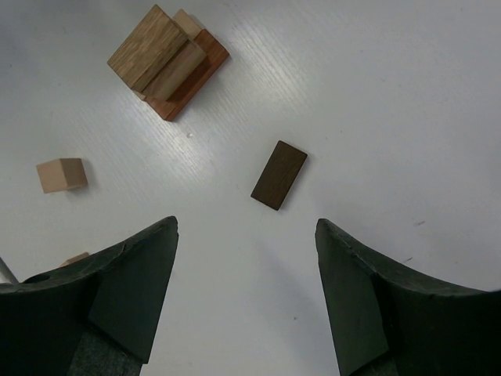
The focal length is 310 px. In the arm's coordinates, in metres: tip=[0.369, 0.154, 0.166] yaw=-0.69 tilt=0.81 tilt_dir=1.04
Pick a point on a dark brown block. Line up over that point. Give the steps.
Dark brown block: at (284, 164)
Going straight down, the gripper lands at: (277, 194)
Error right in the image: about 0.007 m
Error up in the image: about 0.028 m
Image right, in the arm's axes = (cos(yaw), sin(yaw)) = (cos(-0.69), sin(-0.69)) = (0.771, -0.637)
Image up, in the arm's axes = (-sin(yaw), cos(yaw)) = (0.637, 0.771)
Move = error right * image right + error up * image up = 0.007 * (0.771, -0.637) + 0.028 * (0.637, 0.771) = (0.023, 0.017) m
Target = tip + move = (0.369, 0.154) + (0.023, 0.017) = (0.392, 0.171) m
Distance to move = sqrt(0.023^2 + 0.017^2) = 0.029 m
Lined up to begin with (within 0.02 m)? 0.029 >= 0.02, so no
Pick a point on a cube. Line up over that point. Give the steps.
Cube: at (63, 174)
Going straight down, the gripper lands at: (277, 194)
Error right in the image: about -0.213 m
Error up in the image: about 0.018 m
Image right, in the arm's axes = (cos(yaw), sin(yaw)) = (cos(-0.69), sin(-0.69)) = (0.771, -0.637)
Image up, in the arm's axes = (-sin(yaw), cos(yaw)) = (0.637, 0.771)
Move = error right * image right + error up * image up = -0.213 * (0.771, -0.637) + 0.018 * (0.637, 0.771) = (-0.153, 0.150) m
Target = tip + move = (0.369, 0.154) + (-0.153, 0.150) = (0.216, 0.304) m
Distance to move = sqrt((-0.153)^2 + 0.150^2) = 0.214 m
Lined up to begin with (within 0.02 m)? 0.214 >= 0.02, so no
